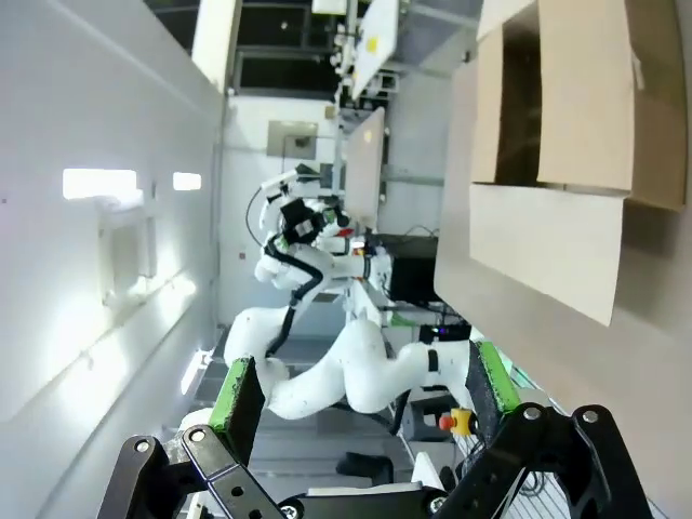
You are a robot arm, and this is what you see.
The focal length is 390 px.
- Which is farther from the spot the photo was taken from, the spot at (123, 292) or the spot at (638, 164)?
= spot at (123, 292)
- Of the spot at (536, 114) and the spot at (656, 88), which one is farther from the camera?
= spot at (536, 114)
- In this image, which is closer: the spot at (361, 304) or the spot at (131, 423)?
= spot at (361, 304)
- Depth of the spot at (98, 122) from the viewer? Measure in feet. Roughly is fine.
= 7
